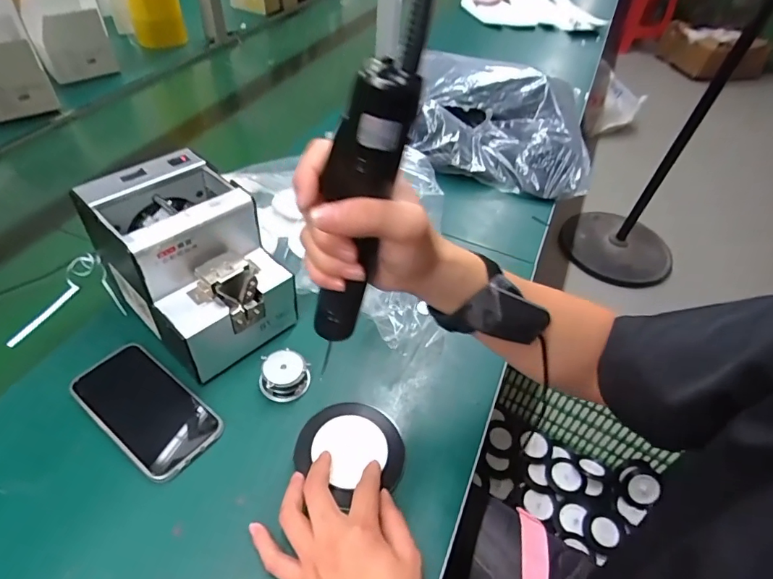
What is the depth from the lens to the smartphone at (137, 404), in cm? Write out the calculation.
Edge pixels: (99, 362), (195, 458)
True size parallel to the image plane ≈ 13.0 cm
Apparent size = √((195 − 99)² + (458 − 362)²) = 136 px
Focal length ≈ 470 px
Distance = focal length × true size / apparent size = 470 × 13.0 / 136 = 44.9 cm
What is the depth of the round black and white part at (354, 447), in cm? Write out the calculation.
Edge pixels: (310, 418), (394, 489)
True size parallel to the image plane ≈ 10.3 cm
Apparent size = √((394 − 310)² + (489 − 418)²) = 110 px
Distance = focal length × true size / apparent size = 470 × 10.3 / 110 = 44.0 cm
